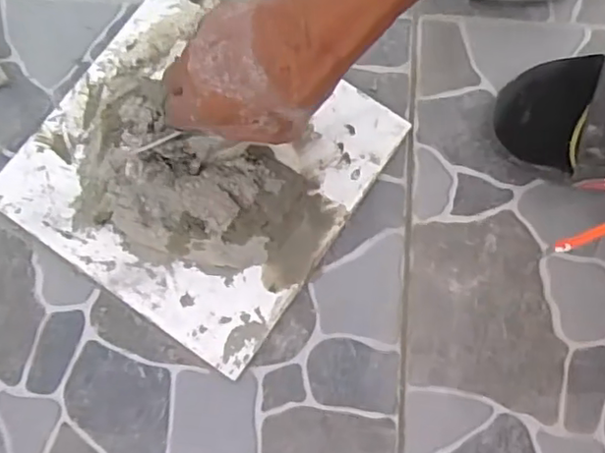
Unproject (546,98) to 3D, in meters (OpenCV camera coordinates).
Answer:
(0.191, -0.100, 0.471)

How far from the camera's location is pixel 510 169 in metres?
0.492

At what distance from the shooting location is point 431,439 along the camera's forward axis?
45.2cm

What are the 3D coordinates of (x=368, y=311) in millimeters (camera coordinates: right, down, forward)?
(51, 66, 478)

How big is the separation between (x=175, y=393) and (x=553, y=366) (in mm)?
286

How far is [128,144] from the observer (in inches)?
18.67

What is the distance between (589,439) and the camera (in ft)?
1.454

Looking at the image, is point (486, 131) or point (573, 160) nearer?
point (573, 160)

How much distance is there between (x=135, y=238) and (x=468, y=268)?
26.1 cm

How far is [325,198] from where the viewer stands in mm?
487

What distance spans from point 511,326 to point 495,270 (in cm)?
4.4

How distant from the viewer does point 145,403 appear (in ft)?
1.538

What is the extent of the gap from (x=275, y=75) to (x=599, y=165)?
259 mm

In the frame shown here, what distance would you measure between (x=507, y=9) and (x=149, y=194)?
1.121ft

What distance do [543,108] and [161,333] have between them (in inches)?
13.51

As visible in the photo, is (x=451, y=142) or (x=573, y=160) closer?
(x=573, y=160)

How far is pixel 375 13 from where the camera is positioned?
30.0 cm

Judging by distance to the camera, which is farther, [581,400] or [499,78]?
[499,78]

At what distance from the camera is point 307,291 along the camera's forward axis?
48.1 centimetres

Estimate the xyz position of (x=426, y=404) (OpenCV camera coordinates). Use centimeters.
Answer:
(9.3, 13.3, 45.9)

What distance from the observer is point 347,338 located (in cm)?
47.4
